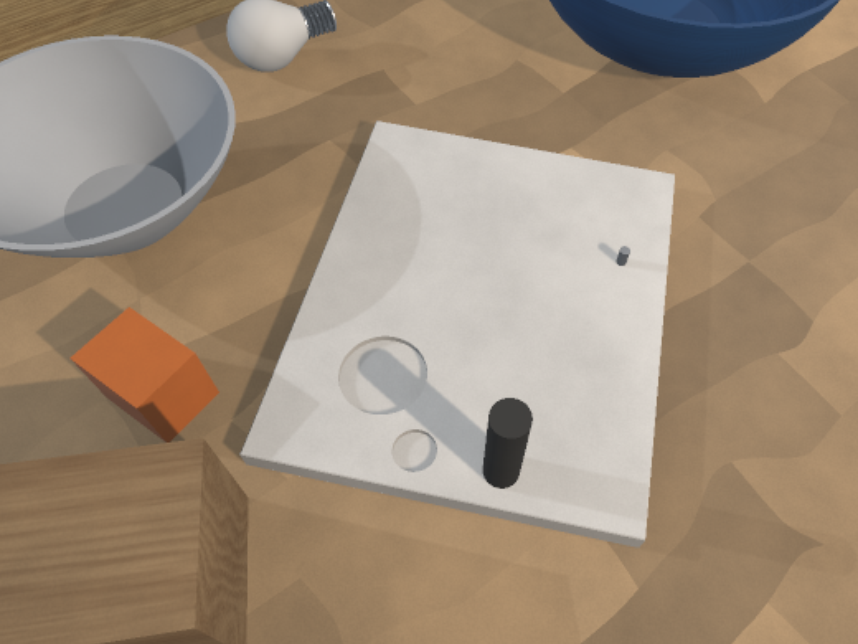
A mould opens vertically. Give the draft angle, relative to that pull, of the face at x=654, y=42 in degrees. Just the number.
20

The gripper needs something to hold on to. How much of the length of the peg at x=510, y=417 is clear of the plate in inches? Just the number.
1.9

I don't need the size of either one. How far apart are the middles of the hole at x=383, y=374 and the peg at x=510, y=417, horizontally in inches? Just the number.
2.4

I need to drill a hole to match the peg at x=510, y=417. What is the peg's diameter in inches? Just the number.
0.6

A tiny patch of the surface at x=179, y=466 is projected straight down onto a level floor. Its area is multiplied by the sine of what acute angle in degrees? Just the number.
90

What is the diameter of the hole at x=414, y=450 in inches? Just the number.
0.7

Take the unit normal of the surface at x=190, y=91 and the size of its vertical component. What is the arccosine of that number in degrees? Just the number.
57

